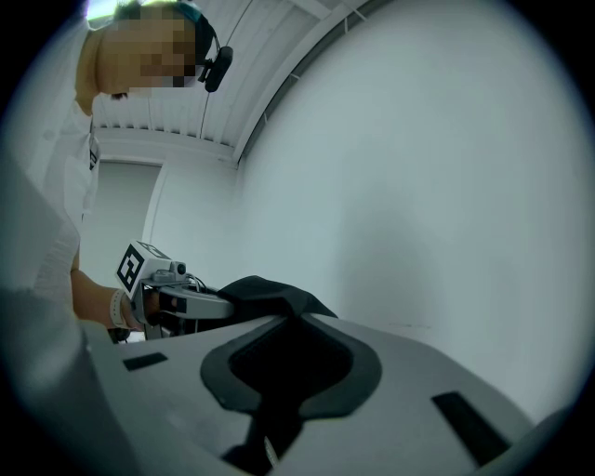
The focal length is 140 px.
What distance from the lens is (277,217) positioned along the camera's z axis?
772 millimetres

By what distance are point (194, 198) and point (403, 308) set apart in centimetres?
191.7

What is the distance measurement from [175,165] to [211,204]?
728 mm

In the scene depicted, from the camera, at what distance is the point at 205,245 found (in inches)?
53.07

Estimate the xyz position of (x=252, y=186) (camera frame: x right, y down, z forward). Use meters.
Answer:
(-0.431, -0.488, 1.246)

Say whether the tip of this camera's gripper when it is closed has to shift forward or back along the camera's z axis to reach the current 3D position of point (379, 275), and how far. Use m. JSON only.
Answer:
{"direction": "forward", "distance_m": 0.206}

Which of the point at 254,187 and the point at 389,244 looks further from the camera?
the point at 254,187

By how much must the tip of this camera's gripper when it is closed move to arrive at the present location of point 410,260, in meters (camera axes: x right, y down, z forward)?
(0.253, -0.003, 0.151)

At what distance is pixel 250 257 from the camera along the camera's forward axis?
3.413 ft

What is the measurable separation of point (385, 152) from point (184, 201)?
71.68 inches

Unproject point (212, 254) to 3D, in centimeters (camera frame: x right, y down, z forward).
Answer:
(-91.9, 17.4, 136.5)

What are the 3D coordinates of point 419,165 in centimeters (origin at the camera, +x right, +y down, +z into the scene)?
(28.4, -16.9, 24.5)

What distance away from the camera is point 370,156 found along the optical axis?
35.6 centimetres

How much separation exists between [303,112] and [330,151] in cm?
48.5

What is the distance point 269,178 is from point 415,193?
89.9 centimetres

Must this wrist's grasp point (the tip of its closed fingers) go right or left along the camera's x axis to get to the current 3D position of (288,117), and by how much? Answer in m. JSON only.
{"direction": "left", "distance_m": 0.063}

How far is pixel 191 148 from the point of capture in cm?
135.9

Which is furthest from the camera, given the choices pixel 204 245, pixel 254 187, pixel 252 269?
pixel 204 245

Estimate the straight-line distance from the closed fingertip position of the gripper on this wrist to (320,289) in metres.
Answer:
0.392

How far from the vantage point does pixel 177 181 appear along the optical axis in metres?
1.280

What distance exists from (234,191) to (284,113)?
1.104 meters

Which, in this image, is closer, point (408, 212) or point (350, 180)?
point (408, 212)

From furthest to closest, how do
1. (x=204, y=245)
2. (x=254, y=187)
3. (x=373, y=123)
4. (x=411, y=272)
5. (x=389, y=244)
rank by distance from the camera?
(x=204, y=245) > (x=254, y=187) > (x=373, y=123) > (x=389, y=244) > (x=411, y=272)

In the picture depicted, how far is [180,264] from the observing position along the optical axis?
19.4 cm

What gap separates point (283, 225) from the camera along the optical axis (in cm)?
71.2

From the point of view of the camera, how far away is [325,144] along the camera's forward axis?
20.35 inches

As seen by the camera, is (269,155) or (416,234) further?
(269,155)
